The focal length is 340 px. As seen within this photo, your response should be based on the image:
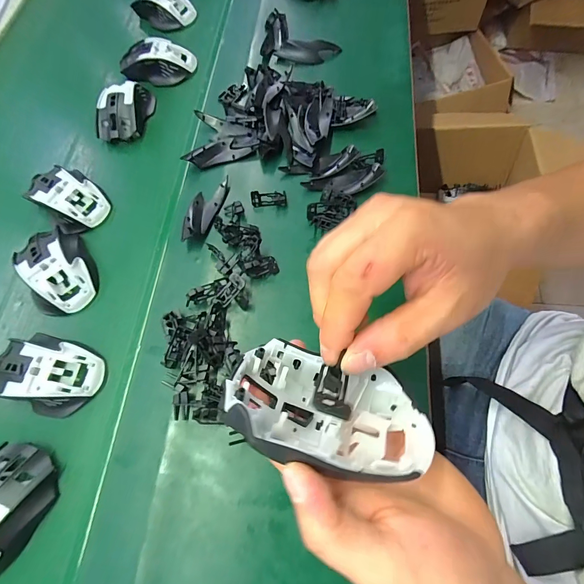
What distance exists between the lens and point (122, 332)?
0.38m

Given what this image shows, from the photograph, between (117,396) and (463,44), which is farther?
(463,44)

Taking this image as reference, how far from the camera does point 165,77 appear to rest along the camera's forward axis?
1.675 ft

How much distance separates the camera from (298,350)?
0.21 meters

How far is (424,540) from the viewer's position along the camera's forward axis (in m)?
0.16

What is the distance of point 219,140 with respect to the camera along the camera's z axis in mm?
457

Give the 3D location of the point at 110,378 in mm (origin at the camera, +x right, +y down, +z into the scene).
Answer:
(-193, 92, 361)

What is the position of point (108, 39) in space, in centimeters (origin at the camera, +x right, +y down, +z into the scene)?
(-63.8, -87.5, 118.4)

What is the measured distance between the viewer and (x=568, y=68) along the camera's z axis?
1270 mm

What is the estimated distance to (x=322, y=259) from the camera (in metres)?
0.19

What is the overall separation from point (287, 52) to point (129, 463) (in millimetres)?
572

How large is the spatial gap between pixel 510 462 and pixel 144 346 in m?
0.39

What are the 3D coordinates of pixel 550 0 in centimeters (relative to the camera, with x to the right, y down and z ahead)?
(88.7, -100.0, 116.8)

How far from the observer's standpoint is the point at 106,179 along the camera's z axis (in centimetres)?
46.0

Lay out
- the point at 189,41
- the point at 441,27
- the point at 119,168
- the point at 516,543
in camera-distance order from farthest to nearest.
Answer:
the point at 441,27 → the point at 189,41 → the point at 119,168 → the point at 516,543

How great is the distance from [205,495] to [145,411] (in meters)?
0.10

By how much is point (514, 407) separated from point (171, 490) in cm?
34.3

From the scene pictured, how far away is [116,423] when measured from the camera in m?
0.34

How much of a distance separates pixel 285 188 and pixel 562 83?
145.8 centimetres

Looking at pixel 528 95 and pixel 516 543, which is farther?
pixel 528 95

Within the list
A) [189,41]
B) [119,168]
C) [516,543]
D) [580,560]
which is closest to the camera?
[580,560]

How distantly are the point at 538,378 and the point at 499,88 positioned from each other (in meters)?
1.15

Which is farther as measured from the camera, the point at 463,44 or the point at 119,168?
the point at 463,44
